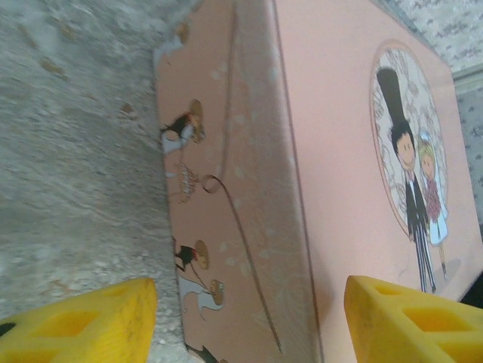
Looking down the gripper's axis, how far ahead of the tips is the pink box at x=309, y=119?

About 30 millimeters.

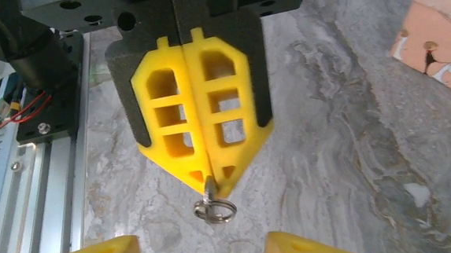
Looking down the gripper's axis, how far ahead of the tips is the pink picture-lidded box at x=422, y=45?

About 254 millimeters.

